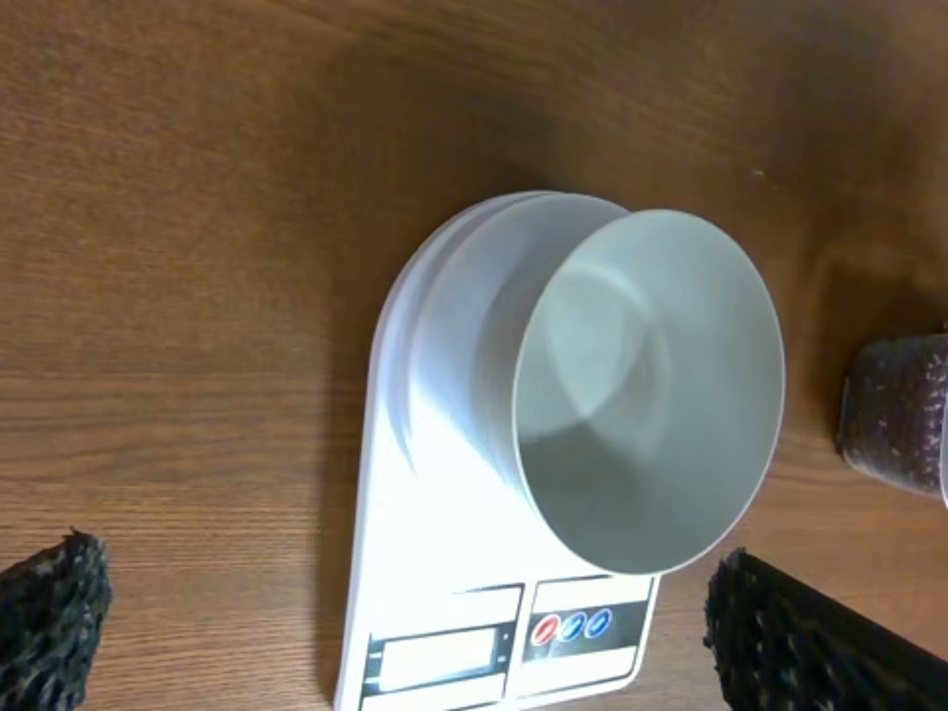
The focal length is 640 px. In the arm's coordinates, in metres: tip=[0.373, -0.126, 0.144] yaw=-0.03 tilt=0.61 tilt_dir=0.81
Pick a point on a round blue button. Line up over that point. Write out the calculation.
Round blue button: at (601, 621)
Where the gripper would land: (238, 439)
Gap right in the picture ≈ 0.160 m
Gap up in the picture ≈ -0.089 m
Picture right, in the arm's axes = (cos(yaw), sin(yaw)) = (cos(-0.03), sin(-0.03)) = (1.000, -0.030)
Picture up, in the arm's axes = (-sin(yaw), cos(yaw)) = (0.030, 1.000)
Move = gap right × picture right + gap up × picture up = 0.160 × (1.000, -0.030) + (-0.089) × (0.030, 1.000) = (0.157, -0.094) m
Goal = tip + move = (0.373, -0.126) + (0.157, -0.094) = (0.530, -0.220) m
Length of the move = √(0.157² + (-0.094)²) = 0.183 m
Lined up before the move (within 0.02 m)? 0.183 ≥ 0.02, so no
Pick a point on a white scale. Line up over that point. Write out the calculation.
White scale: at (494, 625)
Where the gripper would land: (238, 439)
Gap right in the picture ≈ 0.102 m
Gap up in the picture ≈ -0.080 m
Picture right, in the arm's axes = (cos(yaw), sin(yaw)) = (cos(-0.03), sin(-0.03)) = (1.000, -0.030)
Picture up, in the arm's axes = (-sin(yaw), cos(yaw)) = (0.030, 1.000)
Move = gap right × picture right + gap up × picture up = 0.102 × (1.000, -0.030) + (-0.080) × (0.030, 1.000) = (0.100, -0.083) m
Goal = tip + move = (0.373, -0.126) + (0.100, -0.083) = (0.473, -0.209) m
Length of the move = √(0.100² + (-0.083)²) = 0.130 m
Lined up before the move (within 0.02 m)? 0.130 ≥ 0.02, so no
